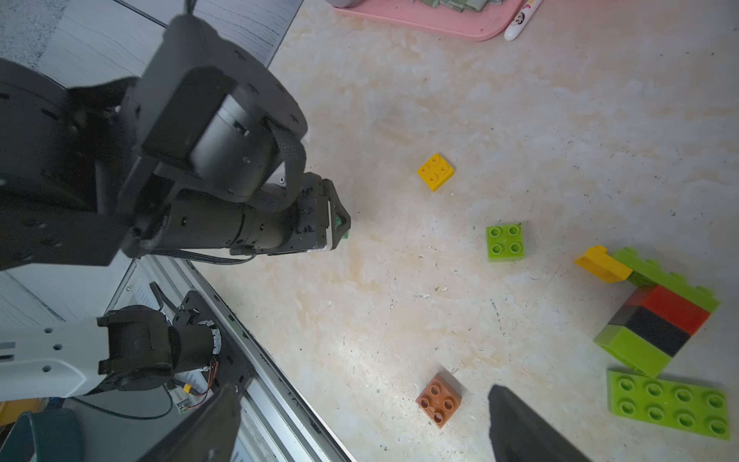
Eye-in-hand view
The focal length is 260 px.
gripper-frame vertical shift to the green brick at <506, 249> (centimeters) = 3 down
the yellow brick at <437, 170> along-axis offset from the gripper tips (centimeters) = 25
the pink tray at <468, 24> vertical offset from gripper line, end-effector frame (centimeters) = 17 up
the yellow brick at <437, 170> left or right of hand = right
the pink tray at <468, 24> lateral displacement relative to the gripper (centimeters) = 13 right
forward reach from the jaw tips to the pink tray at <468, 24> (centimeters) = 35
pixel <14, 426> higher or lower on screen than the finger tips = lower
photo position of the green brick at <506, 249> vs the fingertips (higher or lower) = higher
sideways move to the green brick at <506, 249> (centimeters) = 14 right
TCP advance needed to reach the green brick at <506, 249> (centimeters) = 16
